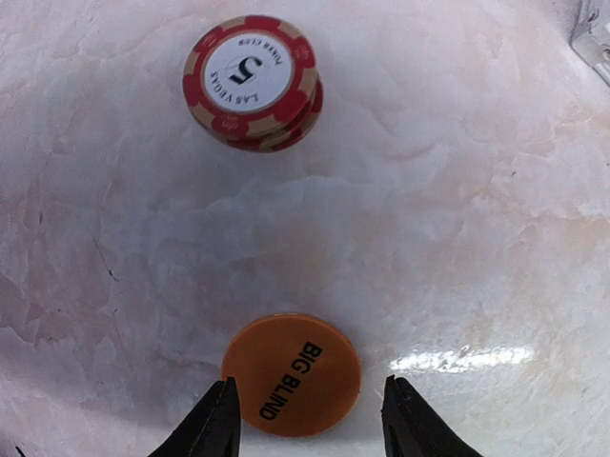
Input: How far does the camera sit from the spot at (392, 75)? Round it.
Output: From the lens, the spot at (392, 75) is about 11 centimetres away.
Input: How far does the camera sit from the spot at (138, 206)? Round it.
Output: From the lens, the spot at (138, 206) is about 11 centimetres away.
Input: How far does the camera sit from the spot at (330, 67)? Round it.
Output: From the lens, the spot at (330, 67) is about 11 centimetres away.
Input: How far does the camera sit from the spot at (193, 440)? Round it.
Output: From the lens, the spot at (193, 440) is about 6 centimetres away.
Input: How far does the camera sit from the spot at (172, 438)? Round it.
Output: From the lens, the spot at (172, 438) is about 6 centimetres away.
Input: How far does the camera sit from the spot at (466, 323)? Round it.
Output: From the lens, the spot at (466, 323) is about 11 centimetres away.
